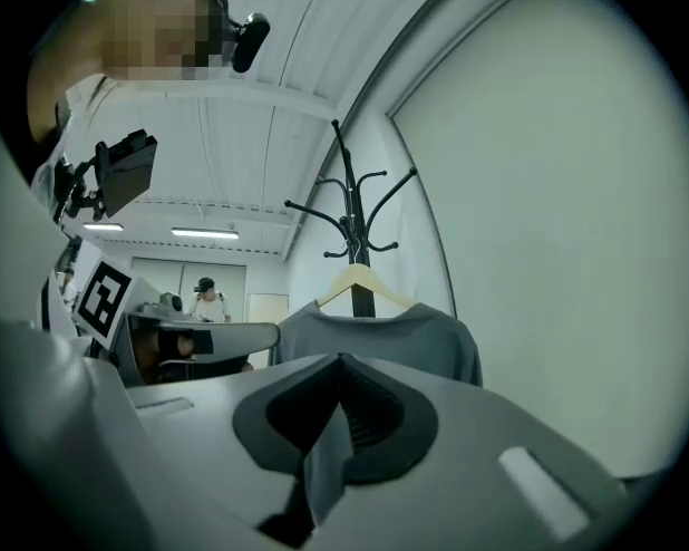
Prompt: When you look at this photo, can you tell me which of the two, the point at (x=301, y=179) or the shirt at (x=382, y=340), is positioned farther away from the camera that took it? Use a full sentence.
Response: Out of the point at (x=301, y=179) and the shirt at (x=382, y=340), the one further from the camera is the point at (x=301, y=179).

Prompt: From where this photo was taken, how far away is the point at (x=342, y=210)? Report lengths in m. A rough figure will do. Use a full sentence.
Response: Measured from the camera, the point at (x=342, y=210) is 1.31 m away.

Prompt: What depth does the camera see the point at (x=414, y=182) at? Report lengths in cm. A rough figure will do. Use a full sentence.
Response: The point at (x=414, y=182) appears at a camera distance of 79 cm.

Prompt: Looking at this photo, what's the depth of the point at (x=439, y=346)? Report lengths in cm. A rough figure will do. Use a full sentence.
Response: The z-distance from the camera to the point at (x=439, y=346) is 27 cm.

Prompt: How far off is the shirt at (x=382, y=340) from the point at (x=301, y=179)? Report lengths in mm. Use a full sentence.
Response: Taking depth into account, the point at (x=301, y=179) and the shirt at (x=382, y=340) are 2303 mm apart.

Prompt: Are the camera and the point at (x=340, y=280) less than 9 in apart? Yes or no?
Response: No.

